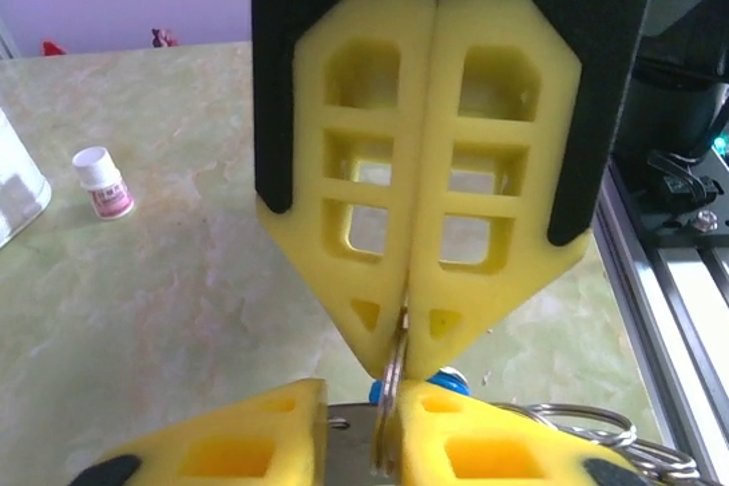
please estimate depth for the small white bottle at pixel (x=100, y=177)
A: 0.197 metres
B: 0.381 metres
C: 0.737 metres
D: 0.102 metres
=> B
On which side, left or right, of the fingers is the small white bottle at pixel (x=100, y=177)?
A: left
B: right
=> A
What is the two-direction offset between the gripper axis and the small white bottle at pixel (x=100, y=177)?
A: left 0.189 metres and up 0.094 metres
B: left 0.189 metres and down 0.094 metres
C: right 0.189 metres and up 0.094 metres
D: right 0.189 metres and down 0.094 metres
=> B
